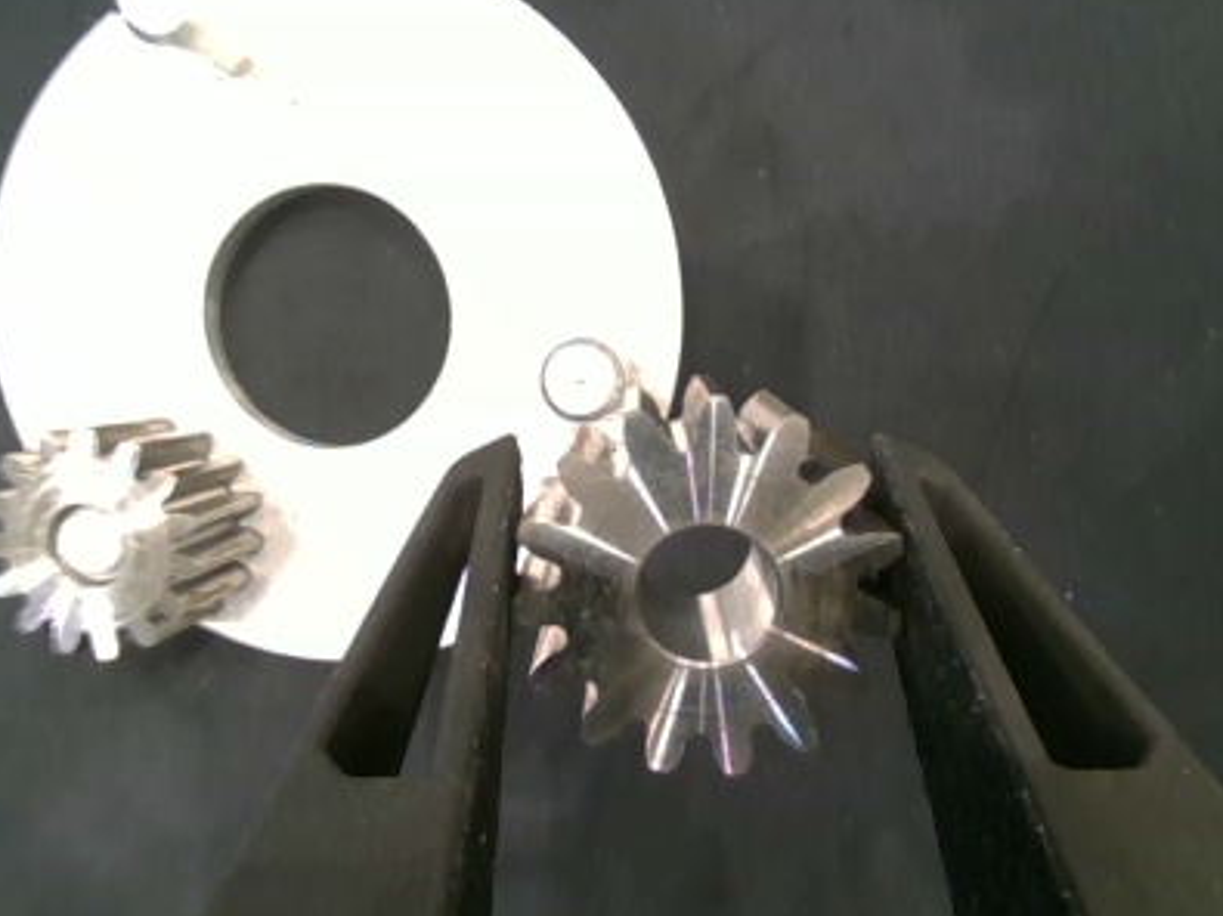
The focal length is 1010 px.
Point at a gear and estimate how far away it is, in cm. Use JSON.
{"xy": [128, 546], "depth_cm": 17.7}
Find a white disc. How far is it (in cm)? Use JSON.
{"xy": [416, 97], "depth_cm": 18.7}
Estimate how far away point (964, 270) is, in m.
0.19
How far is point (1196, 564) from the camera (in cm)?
19.4
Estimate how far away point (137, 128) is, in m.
0.19
